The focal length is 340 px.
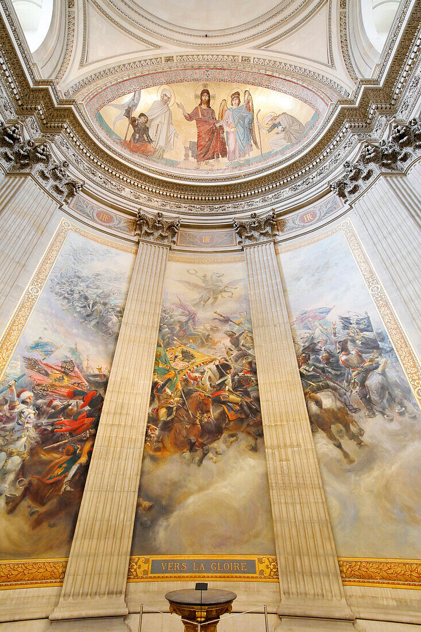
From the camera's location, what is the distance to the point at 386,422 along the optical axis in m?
6.55

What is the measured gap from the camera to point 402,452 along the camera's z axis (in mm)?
6164

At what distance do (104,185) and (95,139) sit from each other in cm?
152

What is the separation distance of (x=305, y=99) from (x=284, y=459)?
12315 millimetres

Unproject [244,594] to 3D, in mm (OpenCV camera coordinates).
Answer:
(585, 4722, 5820)

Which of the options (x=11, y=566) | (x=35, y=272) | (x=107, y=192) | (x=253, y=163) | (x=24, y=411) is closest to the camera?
(x=11, y=566)

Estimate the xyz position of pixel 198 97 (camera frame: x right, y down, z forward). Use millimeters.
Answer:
(-489, -8861, 13906)

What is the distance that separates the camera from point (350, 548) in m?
5.80

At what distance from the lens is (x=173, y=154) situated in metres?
13.6

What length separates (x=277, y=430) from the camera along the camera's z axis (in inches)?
285

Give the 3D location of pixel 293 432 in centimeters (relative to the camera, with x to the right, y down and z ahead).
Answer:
(171, 242, 711)

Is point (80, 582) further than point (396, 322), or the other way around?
point (396, 322)

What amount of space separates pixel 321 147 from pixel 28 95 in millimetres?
8780

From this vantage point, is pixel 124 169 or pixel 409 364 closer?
pixel 409 364

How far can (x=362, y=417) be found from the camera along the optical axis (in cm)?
686

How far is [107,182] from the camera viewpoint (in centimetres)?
1144

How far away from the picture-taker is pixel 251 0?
12.7m

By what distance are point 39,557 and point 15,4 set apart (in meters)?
14.2

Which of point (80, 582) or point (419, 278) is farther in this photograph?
point (419, 278)

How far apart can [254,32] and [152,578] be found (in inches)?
659

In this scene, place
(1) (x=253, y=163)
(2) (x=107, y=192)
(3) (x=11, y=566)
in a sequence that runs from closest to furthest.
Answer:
(3) (x=11, y=566), (2) (x=107, y=192), (1) (x=253, y=163)

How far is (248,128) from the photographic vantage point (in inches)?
538

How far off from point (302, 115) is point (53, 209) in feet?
31.2
